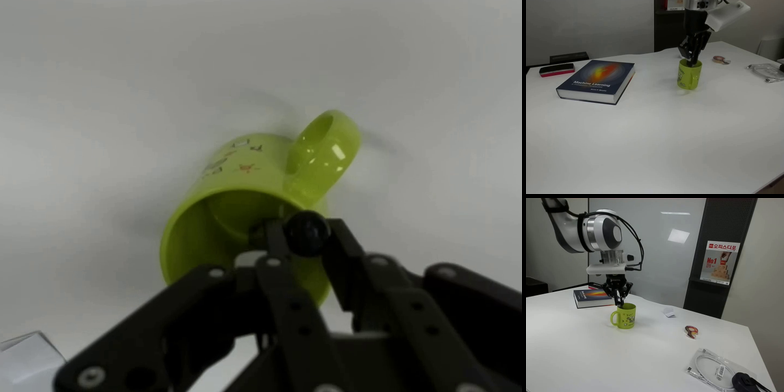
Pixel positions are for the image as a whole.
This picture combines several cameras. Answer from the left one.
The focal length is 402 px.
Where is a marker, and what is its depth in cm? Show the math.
Position in the image: (308, 233)
Opposite edges: (297, 253), (315, 212)
Span in the image = sqrt((315 - 297)^2 + (253 - 212)^2) = 45 px
Actual span: about 1.8 cm
Distance = focal length * actual span / span in the image = 402 * 1.8 / 45 = 16.1 cm
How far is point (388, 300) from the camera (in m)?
0.100
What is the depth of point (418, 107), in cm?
24.1
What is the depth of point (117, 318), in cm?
35.2
